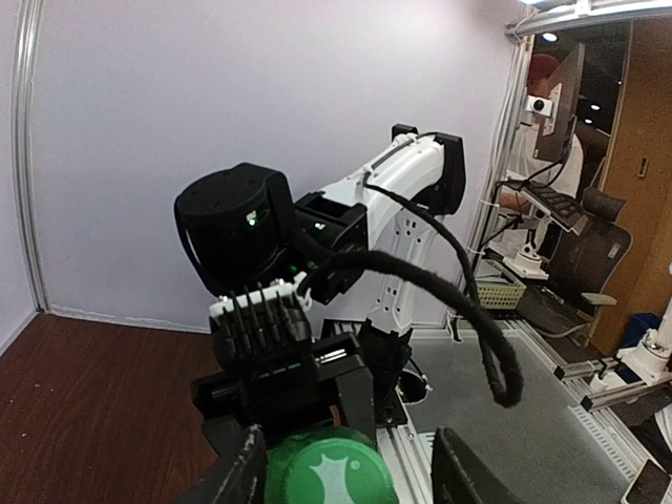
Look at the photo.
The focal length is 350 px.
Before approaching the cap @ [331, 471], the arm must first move 0.5 centimetres to the left and 0.5 centimetres down.
